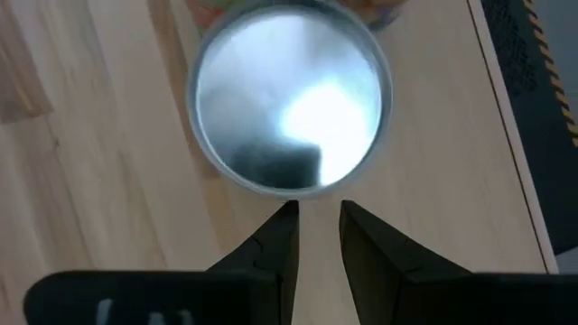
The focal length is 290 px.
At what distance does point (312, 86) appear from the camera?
97 mm

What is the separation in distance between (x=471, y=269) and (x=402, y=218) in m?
0.059

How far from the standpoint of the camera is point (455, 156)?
0.194m

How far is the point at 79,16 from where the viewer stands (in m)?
0.226

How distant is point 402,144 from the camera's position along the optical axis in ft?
0.632

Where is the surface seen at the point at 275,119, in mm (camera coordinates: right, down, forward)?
(-7, -15, 96)

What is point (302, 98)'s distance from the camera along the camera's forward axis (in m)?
0.097

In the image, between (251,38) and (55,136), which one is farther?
(55,136)

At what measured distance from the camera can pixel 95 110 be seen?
0.226 meters

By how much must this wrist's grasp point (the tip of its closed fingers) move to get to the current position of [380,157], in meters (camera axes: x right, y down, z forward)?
(0.045, -0.023, 0.083)

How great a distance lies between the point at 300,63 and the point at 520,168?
18.6 cm

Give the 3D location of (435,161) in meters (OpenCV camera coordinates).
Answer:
(0.093, -0.002, 0.194)

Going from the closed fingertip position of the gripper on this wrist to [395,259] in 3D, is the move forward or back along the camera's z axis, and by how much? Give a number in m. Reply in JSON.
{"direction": "back", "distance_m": 0.045}

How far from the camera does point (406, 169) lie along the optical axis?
0.632ft

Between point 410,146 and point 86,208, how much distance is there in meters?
0.244

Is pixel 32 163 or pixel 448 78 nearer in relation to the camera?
pixel 448 78

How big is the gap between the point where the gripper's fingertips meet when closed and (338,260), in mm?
93

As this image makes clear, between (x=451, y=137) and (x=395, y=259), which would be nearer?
(x=395, y=259)

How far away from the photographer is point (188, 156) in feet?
0.754

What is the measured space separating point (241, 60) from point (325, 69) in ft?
0.090

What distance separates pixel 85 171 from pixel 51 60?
0.292ft

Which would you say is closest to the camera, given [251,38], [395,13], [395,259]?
[395,259]

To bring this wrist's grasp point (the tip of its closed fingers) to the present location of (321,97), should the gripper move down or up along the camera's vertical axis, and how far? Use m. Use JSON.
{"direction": "up", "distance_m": 0.041}

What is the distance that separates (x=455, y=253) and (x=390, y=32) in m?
0.153

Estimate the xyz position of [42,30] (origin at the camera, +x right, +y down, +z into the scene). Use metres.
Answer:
(-0.195, -0.104, 0.224)

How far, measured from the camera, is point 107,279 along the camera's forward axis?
0.034 m

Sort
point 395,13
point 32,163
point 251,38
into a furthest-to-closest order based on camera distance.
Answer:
point 32,163 > point 395,13 > point 251,38
